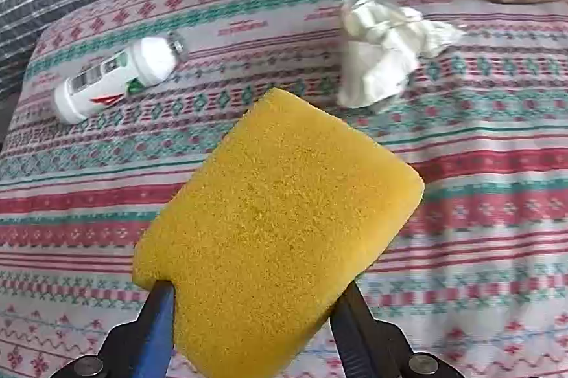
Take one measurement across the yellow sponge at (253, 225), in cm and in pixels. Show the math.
Physical size ≈ 5.6 cm
Edge pixels: (192, 175), (338, 296)
Apparent size = √((338 − 192)² + (296 − 175)²) = 190 px
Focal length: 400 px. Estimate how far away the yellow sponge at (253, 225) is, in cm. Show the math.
Distance from the camera = focal length × physical size ÷ apparent size = 400 × 5.6 ÷ 190 = 11.8 cm
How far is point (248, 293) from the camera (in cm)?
10.4
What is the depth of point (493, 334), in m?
0.16
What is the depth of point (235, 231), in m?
0.11
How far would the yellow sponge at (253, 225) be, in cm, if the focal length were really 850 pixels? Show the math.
Distance from the camera = focal length × physical size ÷ apparent size = 850 × 5.6 ÷ 190 = 25.1 cm
